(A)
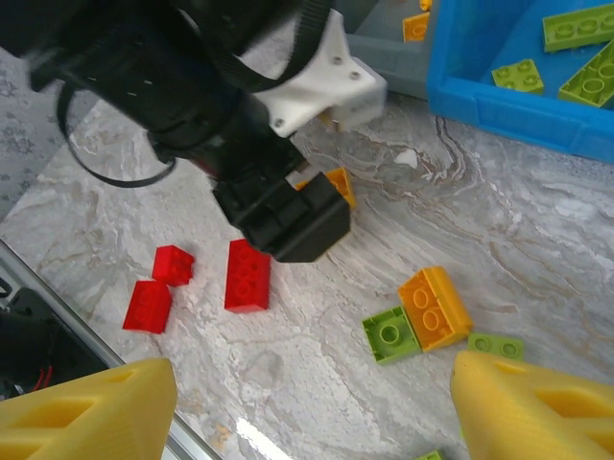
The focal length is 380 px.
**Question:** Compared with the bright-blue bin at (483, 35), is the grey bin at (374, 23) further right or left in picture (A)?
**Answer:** left

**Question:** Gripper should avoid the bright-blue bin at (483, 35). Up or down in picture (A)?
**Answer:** down

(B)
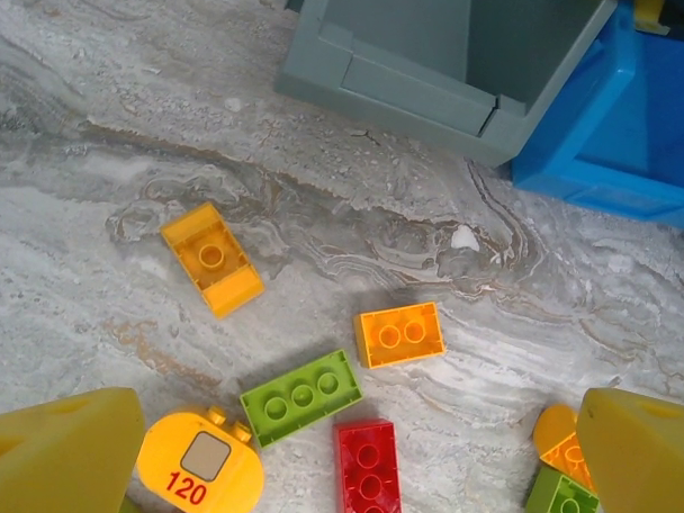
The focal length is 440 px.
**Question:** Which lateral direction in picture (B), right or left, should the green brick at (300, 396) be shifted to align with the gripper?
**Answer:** right

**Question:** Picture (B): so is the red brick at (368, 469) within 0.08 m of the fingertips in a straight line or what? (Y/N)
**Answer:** N

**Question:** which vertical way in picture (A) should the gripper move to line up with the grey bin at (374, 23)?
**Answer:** up

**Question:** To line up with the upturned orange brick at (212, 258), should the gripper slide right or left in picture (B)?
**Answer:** left

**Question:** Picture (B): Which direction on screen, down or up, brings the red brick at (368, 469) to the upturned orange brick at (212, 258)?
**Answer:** up

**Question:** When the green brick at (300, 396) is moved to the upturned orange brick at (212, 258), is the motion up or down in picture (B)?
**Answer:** up

